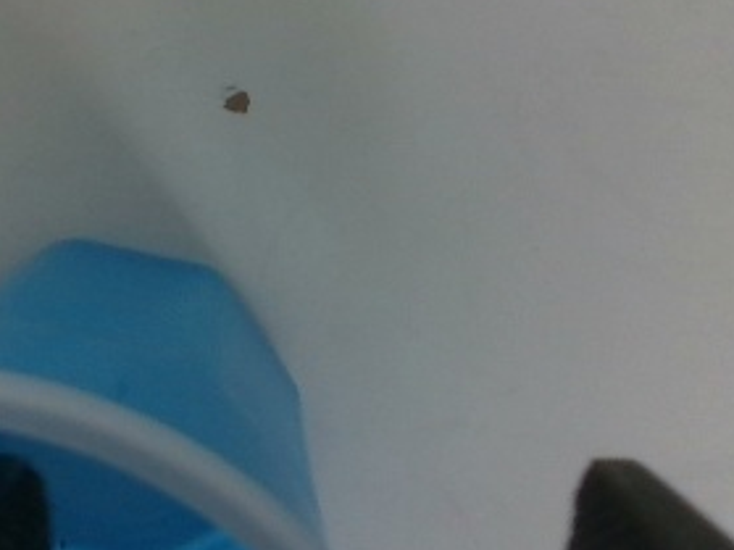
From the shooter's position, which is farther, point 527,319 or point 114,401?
point 527,319

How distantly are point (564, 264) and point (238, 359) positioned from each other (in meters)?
0.046

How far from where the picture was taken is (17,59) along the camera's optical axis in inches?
6.04

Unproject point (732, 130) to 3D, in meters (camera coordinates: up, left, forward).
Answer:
(0.019, -0.047, 0.161)

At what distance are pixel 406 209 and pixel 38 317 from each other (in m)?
0.051

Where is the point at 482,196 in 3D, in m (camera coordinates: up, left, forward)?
(0.011, -0.015, 0.162)

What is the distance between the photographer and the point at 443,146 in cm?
15.9

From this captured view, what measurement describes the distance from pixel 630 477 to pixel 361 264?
59 mm

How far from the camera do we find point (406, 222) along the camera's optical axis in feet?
0.532

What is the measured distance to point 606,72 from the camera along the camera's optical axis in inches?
6.21

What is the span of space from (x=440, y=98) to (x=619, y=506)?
0.068m

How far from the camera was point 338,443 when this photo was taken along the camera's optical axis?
0.171m

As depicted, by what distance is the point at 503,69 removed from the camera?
0.157 meters

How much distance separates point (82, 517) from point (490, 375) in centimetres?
6.0

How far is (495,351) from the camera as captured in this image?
0.551 feet

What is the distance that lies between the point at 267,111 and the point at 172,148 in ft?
0.045

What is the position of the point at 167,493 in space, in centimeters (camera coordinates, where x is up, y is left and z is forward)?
(-3.0, 2.7, 16.2)

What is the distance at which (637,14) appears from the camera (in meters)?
0.156

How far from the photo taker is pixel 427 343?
0.548 feet
